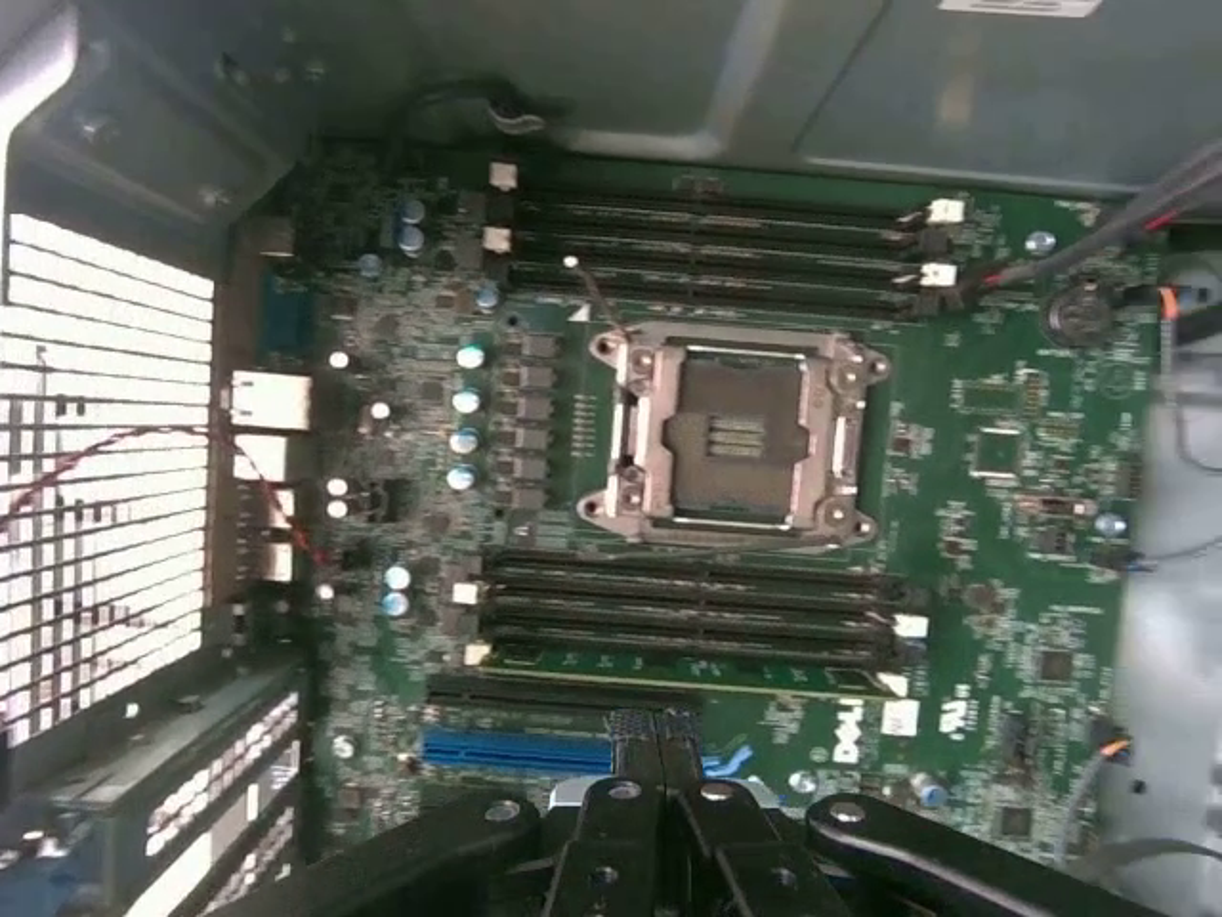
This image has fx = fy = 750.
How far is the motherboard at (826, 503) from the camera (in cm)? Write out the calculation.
Physical size ≈ 28.9 cm
Edges: (314, 494), (1135, 509)
Size in the image = √((1135 − 314)² + (509 − 494)²) = 821 px
Distance from the camera = focal length × physical size / size in the image = 750 × 28.9 / 821 = 26.4 cm
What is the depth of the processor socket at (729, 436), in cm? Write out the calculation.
Physical size ≈ 8.4 cm
Edges: (612, 429), (858, 445)
Size in the image = √((858 − 612)² + (445 − 429)²) = 247 px
Distance from the camera = focal length × physical size / size in the image = 750 × 8.4 / 247 = 25.5 cm
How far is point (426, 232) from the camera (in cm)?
25.8
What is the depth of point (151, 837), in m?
0.17
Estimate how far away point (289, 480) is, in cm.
24.0
